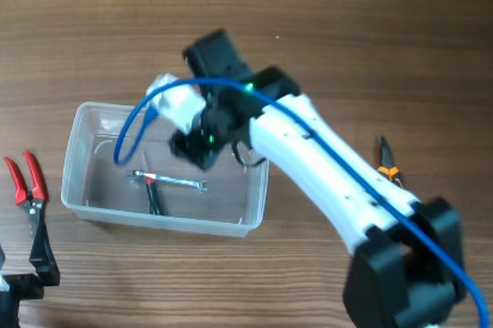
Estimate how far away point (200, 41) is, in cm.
62.9
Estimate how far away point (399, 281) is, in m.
0.460
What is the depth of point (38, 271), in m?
0.703
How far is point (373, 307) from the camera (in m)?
0.477
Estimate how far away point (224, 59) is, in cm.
63.3
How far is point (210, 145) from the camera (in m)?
0.732
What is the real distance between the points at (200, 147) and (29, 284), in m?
0.288
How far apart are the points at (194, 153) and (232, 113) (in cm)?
16.4
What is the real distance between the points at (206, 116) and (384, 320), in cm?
34.1
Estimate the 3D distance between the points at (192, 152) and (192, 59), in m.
0.134
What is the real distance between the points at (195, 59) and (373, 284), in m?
0.342
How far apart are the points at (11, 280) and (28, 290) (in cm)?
3.2
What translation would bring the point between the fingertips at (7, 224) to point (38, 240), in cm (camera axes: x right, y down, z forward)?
5.3, 1.9, -4.2
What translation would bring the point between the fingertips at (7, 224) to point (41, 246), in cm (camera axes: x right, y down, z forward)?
5.8, 2.6, -5.1
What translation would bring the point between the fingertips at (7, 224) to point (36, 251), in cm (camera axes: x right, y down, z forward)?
5.4, 3.3, -5.9
